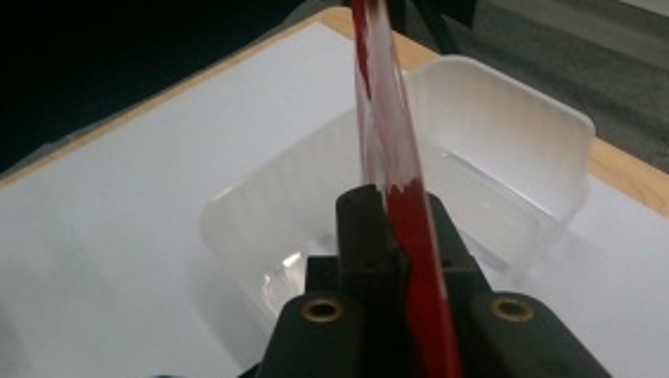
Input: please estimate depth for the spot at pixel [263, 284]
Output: About 37.3 centimeters.
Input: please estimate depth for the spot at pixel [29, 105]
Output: About 101.8 centimeters.
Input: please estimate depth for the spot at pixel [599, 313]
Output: About 33.3 centimeters.
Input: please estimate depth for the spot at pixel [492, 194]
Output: About 40.1 centimeters.
